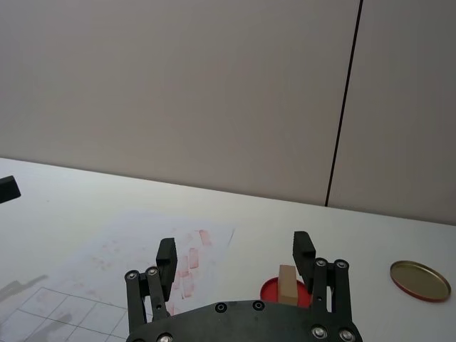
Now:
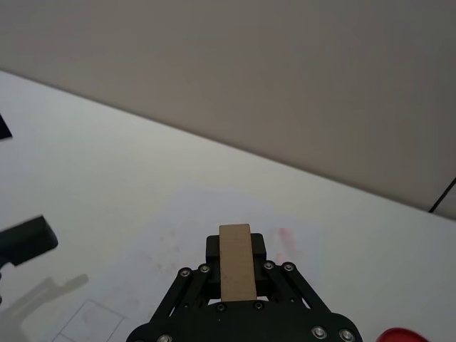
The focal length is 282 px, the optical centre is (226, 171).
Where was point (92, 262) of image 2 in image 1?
[47, 265]
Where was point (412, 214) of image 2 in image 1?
[305, 210]
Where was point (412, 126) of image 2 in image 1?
[285, 144]
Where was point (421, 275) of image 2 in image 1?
hidden
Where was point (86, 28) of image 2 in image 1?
[50, 108]
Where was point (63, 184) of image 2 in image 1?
[27, 220]
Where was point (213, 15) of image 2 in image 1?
[140, 89]
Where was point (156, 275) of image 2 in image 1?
[98, 268]
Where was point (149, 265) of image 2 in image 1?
[93, 262]
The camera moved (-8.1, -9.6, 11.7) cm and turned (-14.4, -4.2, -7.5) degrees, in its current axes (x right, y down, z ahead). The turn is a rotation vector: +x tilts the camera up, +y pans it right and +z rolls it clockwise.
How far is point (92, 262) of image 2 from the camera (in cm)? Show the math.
In image 1: (47, 265)
Lens distortion: small
With the camera's turn undone = (47, 265) rotated by (14.4, 4.2, 7.5) degrees = (76, 168)
Shift in y = 168 - 262 = -94 px
Pixels from centre = 168 - 171 = -3 px
Depth = (focal length * move down - pixels from centre * move ahead) / shift = (282 * (-9.6) - (-3) * 11.7) / (-94) = (-2707.2 - (-35.1)) / (-94) = -2672.1 / (-94) = 28.4 cm
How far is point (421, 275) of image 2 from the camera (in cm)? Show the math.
In image 1: hidden, so can't triangulate
Depth by eye ~ 31.6 cm
